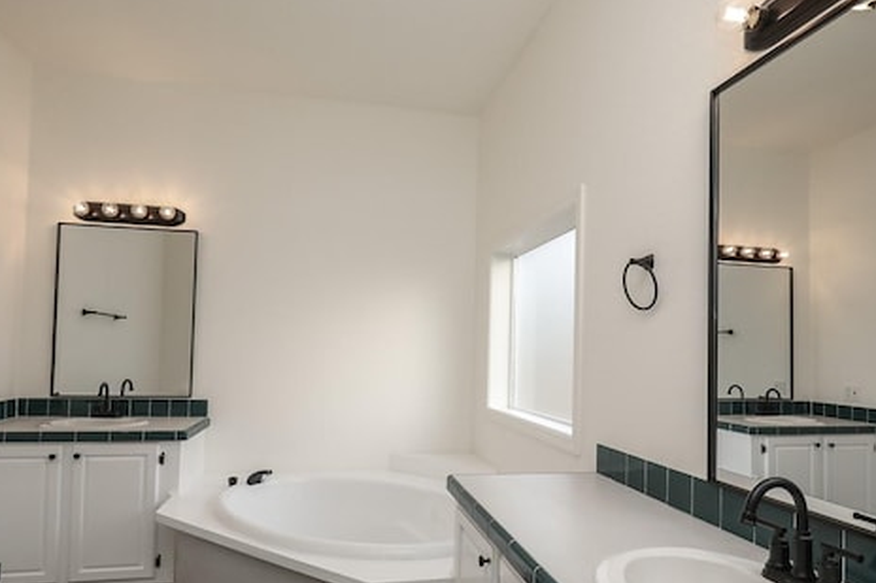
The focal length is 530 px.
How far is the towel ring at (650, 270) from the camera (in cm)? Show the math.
Edges: (636, 257), (644, 311)
Physical size ≈ 17.3 cm
Size in pixels = √((644 - 636)² + (311 - 257)²) = 55 px
Distance = focal length × physical size / size in pixels = 530 × 17.3 / 55 = 166.7 cm
